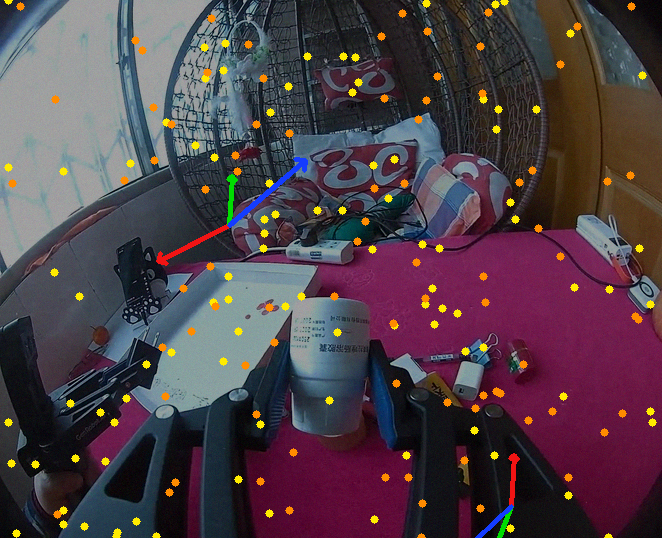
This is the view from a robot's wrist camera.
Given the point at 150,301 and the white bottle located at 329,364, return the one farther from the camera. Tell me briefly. Farther: the point at 150,301
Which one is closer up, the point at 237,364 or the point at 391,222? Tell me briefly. The point at 237,364 is the nearer one.
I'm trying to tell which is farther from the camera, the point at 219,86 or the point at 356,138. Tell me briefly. The point at 356,138.
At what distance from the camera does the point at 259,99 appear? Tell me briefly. It's about 0.766 m away.
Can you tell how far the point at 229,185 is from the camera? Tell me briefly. It's roughly 0.731 m from the lens.
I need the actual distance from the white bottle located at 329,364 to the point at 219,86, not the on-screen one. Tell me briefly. The distance is about 0.909 m.
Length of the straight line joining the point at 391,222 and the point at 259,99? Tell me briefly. My estimate is 0.695 m.
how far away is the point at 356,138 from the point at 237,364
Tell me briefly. About 0.929 m apart.
